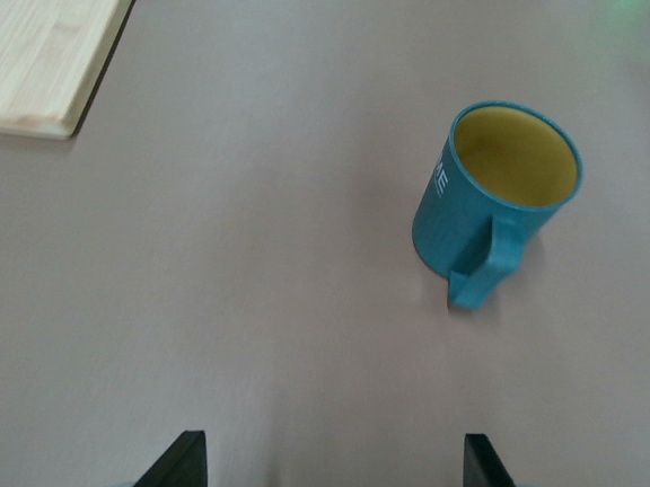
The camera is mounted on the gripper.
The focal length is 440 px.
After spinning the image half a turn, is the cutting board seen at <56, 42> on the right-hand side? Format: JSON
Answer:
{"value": "yes"}
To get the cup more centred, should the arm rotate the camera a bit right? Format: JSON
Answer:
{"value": "yes"}
